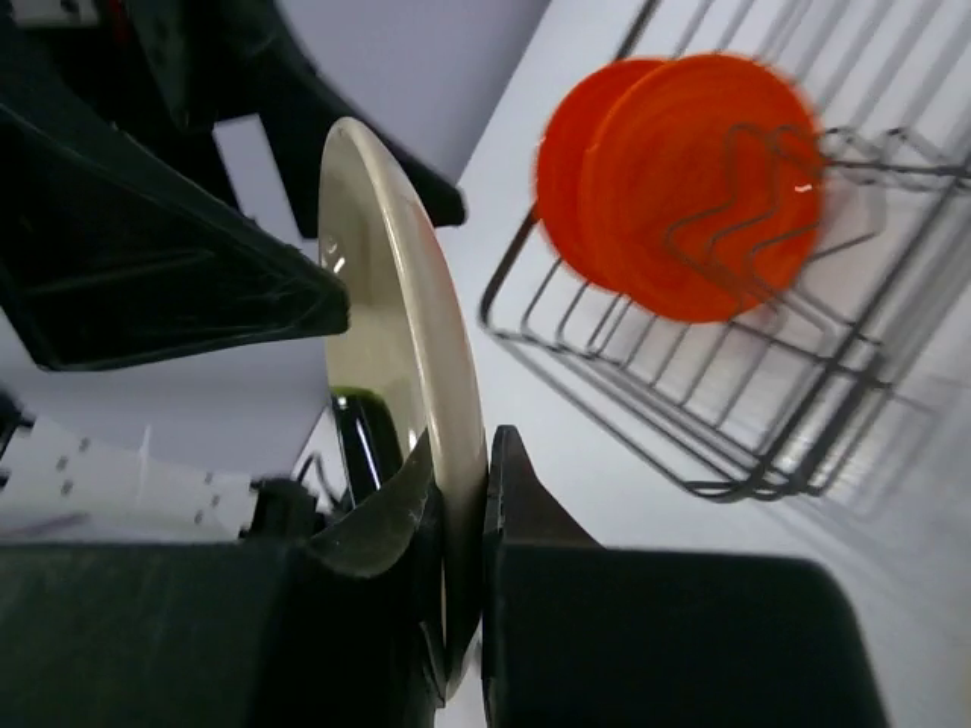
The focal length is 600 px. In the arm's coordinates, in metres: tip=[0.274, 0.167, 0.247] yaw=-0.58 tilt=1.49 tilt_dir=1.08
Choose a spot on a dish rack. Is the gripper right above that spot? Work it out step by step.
Dish rack: at (817, 401)
Where the gripper would land: (869, 577)
Gap right in the picture ≈ 0.003 m
Gap up in the picture ≈ 0.090 m
Picture right, in the arm's axes = (cos(yaw), sin(yaw)) = (cos(-0.58), sin(-0.58)) = (0.836, -0.548)
Picture up, in the arm's axes = (-sin(yaw), cos(yaw)) = (0.548, 0.836)
Move = gap right * picture right + gap up * picture up = 0.003 * (0.836, -0.548) + 0.090 * (0.548, 0.836) = (0.052, 0.074) m
New position = tip + move = (0.274, 0.167) + (0.052, 0.074) = (0.326, 0.241) m
Length of the move = sqrt(0.052^2 + 0.074^2) = 0.090 m
Lined up (within 0.02 m)? 0.090 >= 0.02, so no
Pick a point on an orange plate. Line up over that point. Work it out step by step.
Orange plate: at (703, 175)
Where the gripper would land: (869, 577)
Gap right in the picture ≈ 0.002 m
Gap up in the picture ≈ 0.225 m
Picture right, in the arm's axes = (cos(yaw), sin(yaw)) = (cos(-0.58), sin(-0.58)) = (0.836, -0.548)
Picture up, in the arm's axes = (-sin(yaw), cos(yaw)) = (0.548, 0.836)
Move = gap right * picture right + gap up * picture up = 0.002 * (0.836, -0.548) + 0.225 * (0.548, 0.836) = (0.125, 0.187) m
New position = tip + move = (0.274, 0.167) + (0.125, 0.187) = (0.399, 0.354) m
Length of the move = sqrt(0.125^2 + 0.187^2) = 0.225 m
Lined up to begin with (within 0.02 m)? 0.225 >= 0.02, so no
